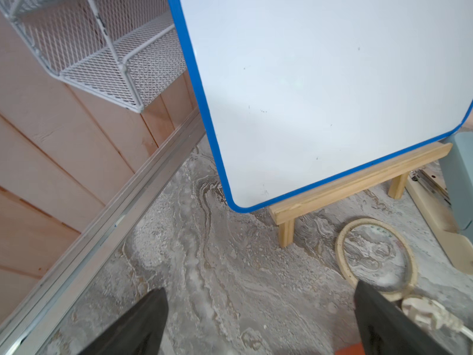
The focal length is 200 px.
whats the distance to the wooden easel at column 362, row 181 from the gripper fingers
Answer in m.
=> Looks like 0.161 m.
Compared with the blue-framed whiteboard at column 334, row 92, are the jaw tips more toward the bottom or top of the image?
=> The jaw tips are closer to the bottom edge than the blue-framed whiteboard at column 334, row 92.
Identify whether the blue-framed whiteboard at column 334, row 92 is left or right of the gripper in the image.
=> That's right.
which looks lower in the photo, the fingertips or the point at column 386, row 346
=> The point at column 386, row 346 is lower in the photo.
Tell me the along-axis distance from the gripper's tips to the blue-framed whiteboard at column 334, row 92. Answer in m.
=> 0.111 m.
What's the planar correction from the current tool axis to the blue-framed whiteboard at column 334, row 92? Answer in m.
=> Shift 0.060 m right and 0.076 m up.
